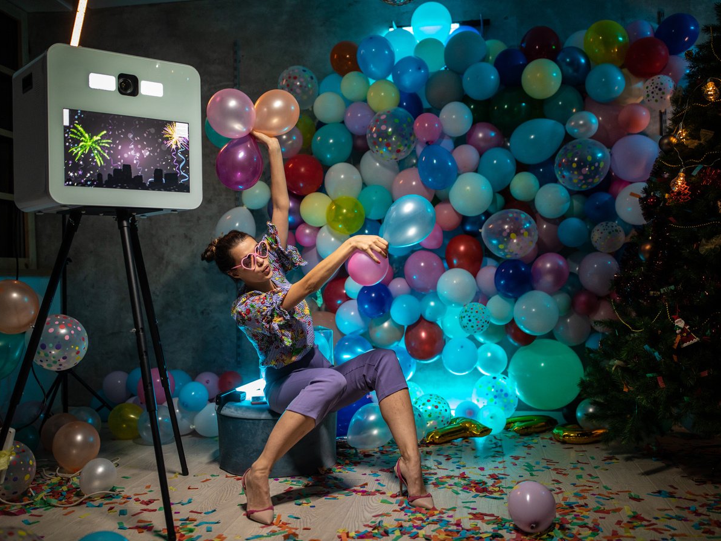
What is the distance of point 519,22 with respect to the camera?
3663 mm

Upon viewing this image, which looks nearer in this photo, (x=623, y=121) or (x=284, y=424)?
(x=284, y=424)

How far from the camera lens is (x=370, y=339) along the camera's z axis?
12.0 feet

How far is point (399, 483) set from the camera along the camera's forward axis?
2410mm

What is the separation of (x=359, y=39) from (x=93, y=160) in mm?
2263

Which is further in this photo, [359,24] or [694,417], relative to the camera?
[359,24]

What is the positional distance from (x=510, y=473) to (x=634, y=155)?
1710 mm

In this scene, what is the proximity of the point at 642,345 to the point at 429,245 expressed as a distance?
1.22 m

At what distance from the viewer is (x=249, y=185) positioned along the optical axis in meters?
2.83

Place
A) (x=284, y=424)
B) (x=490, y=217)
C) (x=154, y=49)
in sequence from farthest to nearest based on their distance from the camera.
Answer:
(x=154, y=49) > (x=490, y=217) > (x=284, y=424)

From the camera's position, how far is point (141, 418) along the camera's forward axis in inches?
122

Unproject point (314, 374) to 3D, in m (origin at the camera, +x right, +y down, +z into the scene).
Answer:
(-0.17, 0.39, 2.39)

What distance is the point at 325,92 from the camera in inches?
143

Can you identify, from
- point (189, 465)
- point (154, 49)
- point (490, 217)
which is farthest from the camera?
point (154, 49)

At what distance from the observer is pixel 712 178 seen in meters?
2.47

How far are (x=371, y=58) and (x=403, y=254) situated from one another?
1.09 m

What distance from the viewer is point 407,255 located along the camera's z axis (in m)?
3.69

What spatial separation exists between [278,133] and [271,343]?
95 cm

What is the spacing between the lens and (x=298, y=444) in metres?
2.62

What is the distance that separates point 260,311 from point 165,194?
53cm

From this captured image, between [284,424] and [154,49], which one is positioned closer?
[284,424]

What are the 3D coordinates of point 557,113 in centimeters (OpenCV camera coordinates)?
(103, -82, 333)

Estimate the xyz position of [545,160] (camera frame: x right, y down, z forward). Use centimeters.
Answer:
(101, -59, 345)
